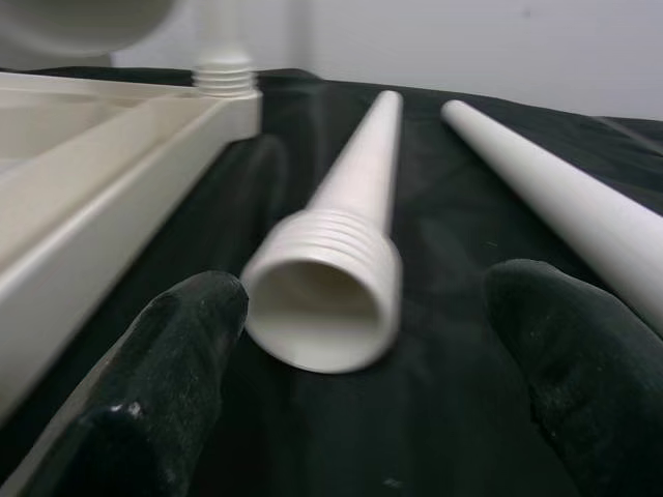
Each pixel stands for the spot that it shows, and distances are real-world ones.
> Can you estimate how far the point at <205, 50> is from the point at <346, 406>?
Taking depth into account, the point at <346, 406> and the point at <205, 50> are 33.8 cm apart.
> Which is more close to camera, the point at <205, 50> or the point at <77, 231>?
Between the point at <205, 50> and the point at <77, 231>, the one more in the foreground is the point at <77, 231>.
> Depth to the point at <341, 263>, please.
The z-distance from the camera to the point at <341, 263> is 13.2 cm.
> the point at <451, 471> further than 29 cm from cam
No
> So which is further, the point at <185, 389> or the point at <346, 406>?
Of the pair the point at <185, 389> and the point at <346, 406>, the one farther out is the point at <346, 406>.
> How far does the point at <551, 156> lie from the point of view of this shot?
The z-distance from the camera to the point at <551, 156> is 26.4 cm.
